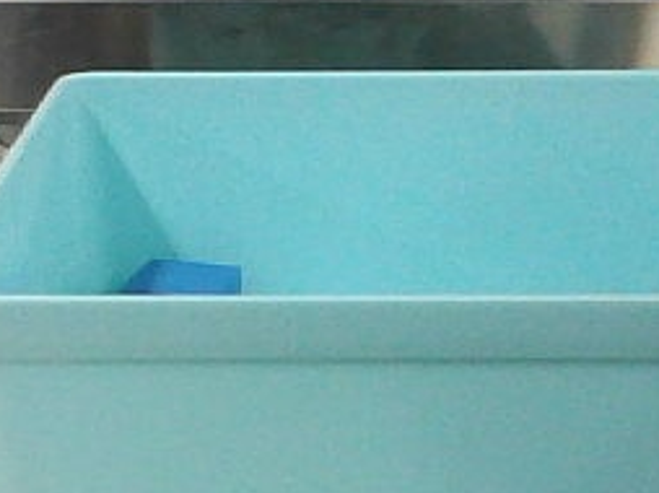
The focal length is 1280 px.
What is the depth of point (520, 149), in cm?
47.6
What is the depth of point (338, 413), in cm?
26.9
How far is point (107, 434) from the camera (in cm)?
27.1
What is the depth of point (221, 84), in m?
0.47
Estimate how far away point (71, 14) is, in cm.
65.1
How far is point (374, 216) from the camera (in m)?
0.49
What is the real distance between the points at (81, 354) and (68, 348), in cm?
0.3
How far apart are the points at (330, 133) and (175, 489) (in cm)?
23.7
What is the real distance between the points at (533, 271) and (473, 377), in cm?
24.1
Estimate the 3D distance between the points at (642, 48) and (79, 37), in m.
0.29
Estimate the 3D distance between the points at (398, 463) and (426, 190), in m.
0.23
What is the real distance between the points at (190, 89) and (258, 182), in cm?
4.3
